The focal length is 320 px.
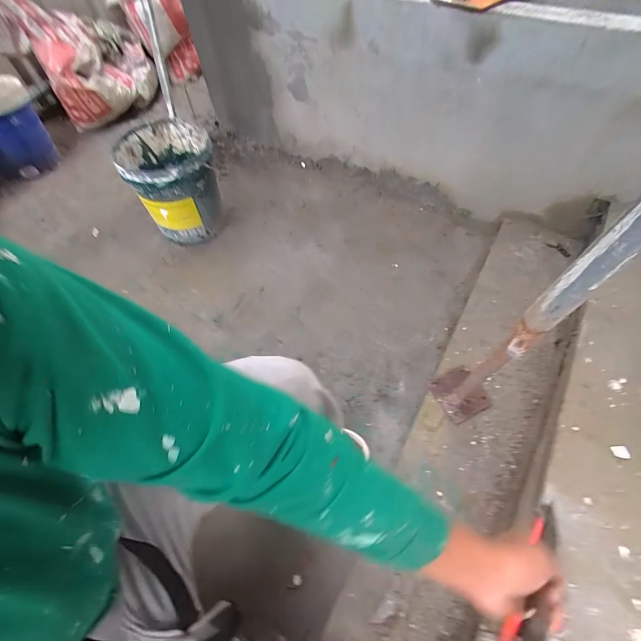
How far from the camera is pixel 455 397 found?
0.798 meters

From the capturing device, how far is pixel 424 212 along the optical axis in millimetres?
1284

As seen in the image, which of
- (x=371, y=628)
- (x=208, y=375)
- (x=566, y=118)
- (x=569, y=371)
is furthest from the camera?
(x=566, y=118)

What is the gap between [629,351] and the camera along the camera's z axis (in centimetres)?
68.9

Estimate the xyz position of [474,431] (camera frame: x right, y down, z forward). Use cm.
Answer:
(36.9, 26.4, 76.2)

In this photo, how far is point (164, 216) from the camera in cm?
105.8

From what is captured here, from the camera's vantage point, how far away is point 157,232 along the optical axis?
1.227 m

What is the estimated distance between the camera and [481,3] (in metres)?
0.886

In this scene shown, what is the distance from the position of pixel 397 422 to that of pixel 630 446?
455 millimetres

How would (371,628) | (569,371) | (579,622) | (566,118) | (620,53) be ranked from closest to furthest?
(579,622) → (371,628) → (569,371) → (620,53) → (566,118)

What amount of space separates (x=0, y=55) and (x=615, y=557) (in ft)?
8.038

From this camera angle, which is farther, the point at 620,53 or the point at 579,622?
the point at 620,53

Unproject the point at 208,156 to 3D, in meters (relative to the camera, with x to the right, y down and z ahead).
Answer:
(-0.353, -0.517, 1.006)

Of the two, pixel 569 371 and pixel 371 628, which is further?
pixel 569 371

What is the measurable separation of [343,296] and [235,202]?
762 millimetres

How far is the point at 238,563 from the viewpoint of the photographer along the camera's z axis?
0.709 m

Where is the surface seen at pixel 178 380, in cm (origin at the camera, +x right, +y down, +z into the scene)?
(-10.2, 4.3, 23.0)

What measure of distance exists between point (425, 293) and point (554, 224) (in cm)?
46.7

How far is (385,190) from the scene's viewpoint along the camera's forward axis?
1.360 m

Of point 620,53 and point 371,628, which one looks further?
point 620,53

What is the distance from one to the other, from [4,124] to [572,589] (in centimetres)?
213.2

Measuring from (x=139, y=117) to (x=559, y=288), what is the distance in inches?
74.30

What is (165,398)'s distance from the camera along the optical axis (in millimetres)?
217
